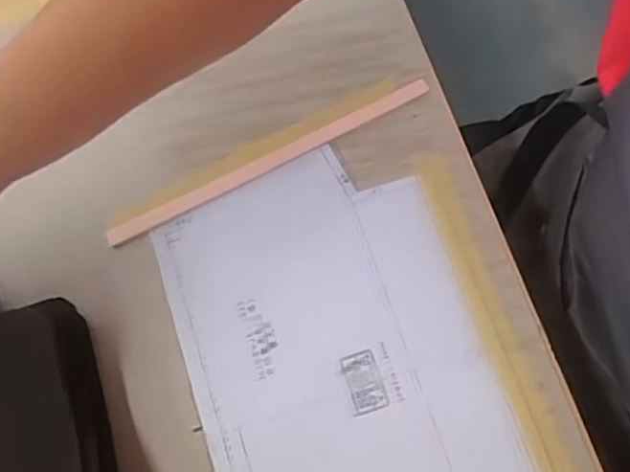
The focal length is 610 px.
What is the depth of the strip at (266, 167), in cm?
37.6
